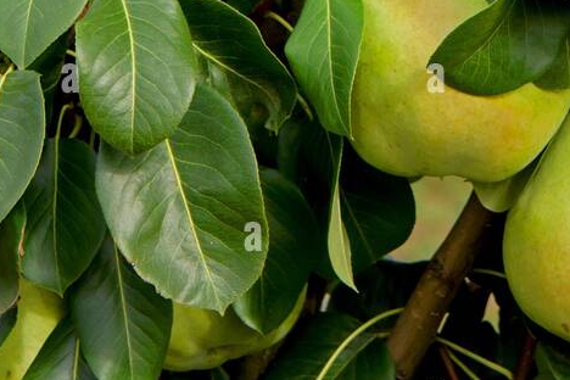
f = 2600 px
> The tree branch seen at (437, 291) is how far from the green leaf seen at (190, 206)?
about 5.1 inches
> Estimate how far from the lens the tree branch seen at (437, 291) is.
about 37.5 inches
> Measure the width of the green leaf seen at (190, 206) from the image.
about 2.1 inches
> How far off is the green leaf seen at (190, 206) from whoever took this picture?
about 33.9 inches
